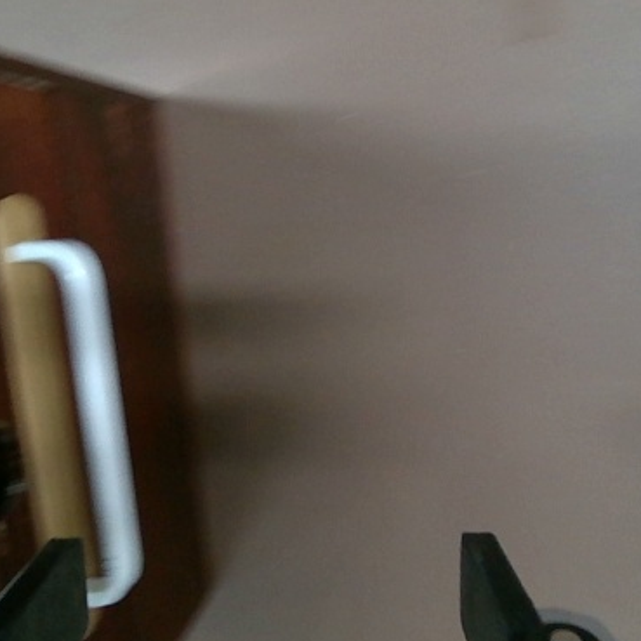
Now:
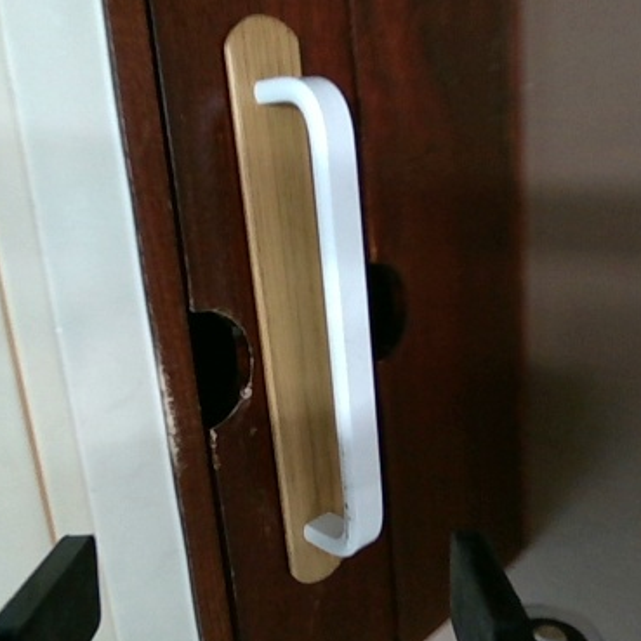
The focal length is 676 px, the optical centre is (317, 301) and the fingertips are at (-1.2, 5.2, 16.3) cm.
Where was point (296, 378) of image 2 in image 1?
[61, 467]
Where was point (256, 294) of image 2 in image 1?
[25, 406]
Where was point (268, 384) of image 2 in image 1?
[38, 476]
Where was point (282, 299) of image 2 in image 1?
[47, 406]
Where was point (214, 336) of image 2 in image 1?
out of view
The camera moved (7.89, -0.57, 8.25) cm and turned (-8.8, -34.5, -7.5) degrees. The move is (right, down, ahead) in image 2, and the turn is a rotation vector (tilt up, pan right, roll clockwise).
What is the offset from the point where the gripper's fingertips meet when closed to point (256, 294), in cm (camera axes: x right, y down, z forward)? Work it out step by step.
In image 1: (25, 406)
Lens distortion: small
Without the rotation = (25, 406) rotated by (8.8, 34.5, 7.5) degrees = (447, 285)
Shift in x = 447 - 256 = 191 px
Pixels from centre = 447 - 317 = 130 px
Depth = (focal length × move right - pixels from centre × move ahead) / shift = (676 × 7.89 - 130 × 8.25) / 191 = (5333.64 - 1072.5) / 191 = 4261.14 / 191 = 22.3 cm
Right of the camera = (x - centre x) × depth / focal length = (256 - 317) × 22.3 / 676 = -2.0 cm
Down from the camera = (y - centre y) × depth / focal length = (294 - 301) × 22.3 / 676 = -0.2 cm
From the fingertips = (right, down, depth) - fingertips = (-2.0, -0.2, 22.3) - (-1.2, 5.2, 16.3) = (-0.8, -5.4, 6.0) cm
Between the fingers? no
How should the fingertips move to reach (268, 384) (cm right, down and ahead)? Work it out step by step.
In image 1: (38, 476)
Lens distortion: small
Without the rotation = (38, 476) rotated by (8.8, 34.5, 7.5) degrees = (451, 350)
Shift in x = 451 - 268 = 183 px
Pixels from centre = 451 - 317 = 134 px
Depth = (focal length × move right - pixels from centre × move ahead) / shift = (676 × 7.89 - 134 × 8.25) / 183 = (5333.64 - 1105.5) / 183 = 4228.14 / 183 = 23.1 cm
Right of the camera = (x - centre x) × depth / focal length = (268 - 317) × 23.1 / 676 = -1.7 cm
Down from the camera = (y - centre y) × depth / focal length = (384 - 301) × 23.1 / 676 = 2.8 cm
From the fingertips = (right, down, depth) - fingertips = (-1.7, 2.8, 23.1) - (-1.2, 5.2, 16.3) = (-0.5, -2.4, 6.8) cm
Between the fingers? no
